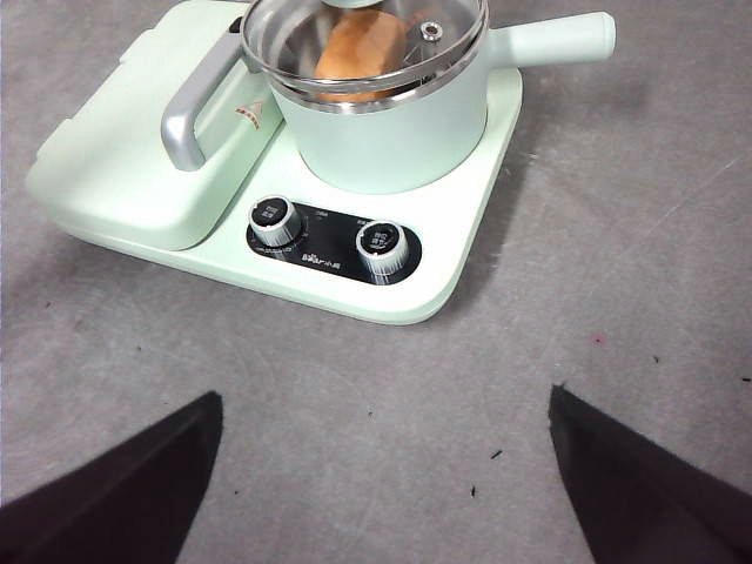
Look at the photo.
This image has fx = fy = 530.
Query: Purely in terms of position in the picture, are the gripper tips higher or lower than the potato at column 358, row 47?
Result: The gripper tips are lower in the picture.
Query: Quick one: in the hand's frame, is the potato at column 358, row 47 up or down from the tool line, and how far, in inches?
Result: Go 3.5 in up.
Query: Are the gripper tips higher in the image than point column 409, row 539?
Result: Yes.
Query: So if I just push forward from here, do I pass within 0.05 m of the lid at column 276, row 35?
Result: no
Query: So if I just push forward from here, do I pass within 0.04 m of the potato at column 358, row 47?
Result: no
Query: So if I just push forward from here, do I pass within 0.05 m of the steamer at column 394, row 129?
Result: yes
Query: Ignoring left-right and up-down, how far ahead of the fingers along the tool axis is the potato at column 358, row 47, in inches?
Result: That'd be 11.0 in.
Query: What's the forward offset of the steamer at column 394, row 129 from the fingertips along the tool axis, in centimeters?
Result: Roughly 24.9 cm.
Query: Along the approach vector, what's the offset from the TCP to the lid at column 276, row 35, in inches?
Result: 11.8 in or so.
